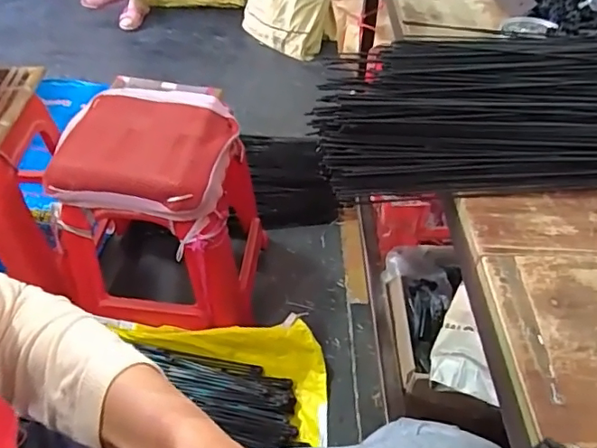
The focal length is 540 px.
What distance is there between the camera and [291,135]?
1.654 metres

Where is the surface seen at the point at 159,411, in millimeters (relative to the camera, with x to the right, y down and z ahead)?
(-75, 101, 292)

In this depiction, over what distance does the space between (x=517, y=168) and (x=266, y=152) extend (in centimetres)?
110.1

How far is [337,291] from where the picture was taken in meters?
1.329

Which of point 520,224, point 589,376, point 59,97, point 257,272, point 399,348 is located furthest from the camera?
point 59,97

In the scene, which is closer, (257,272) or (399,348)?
(399,348)

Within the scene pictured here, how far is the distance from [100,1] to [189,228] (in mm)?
1694

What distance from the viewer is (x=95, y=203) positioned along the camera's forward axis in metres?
0.953

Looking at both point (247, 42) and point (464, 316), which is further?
point (247, 42)

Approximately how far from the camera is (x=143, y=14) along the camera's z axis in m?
2.166

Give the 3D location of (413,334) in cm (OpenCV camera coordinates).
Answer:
(22.1, 21.3, 103.6)

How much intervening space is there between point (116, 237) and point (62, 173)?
1.558ft

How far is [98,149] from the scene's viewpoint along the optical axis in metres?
0.972

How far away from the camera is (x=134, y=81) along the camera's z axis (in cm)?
108.3

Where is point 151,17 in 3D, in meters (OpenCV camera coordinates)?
(-0.604, -0.847, 2.200)

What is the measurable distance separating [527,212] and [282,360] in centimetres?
76.3

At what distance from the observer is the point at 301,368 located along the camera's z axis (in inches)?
45.20

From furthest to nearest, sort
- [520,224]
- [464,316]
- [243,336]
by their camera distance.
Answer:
[243,336], [464,316], [520,224]

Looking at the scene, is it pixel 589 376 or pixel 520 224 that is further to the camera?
pixel 520 224

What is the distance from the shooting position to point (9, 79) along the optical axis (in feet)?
3.682

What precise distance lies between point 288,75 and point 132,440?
5.882 feet

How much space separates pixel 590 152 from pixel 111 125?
2.692 ft

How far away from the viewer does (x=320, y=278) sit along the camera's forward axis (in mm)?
1355
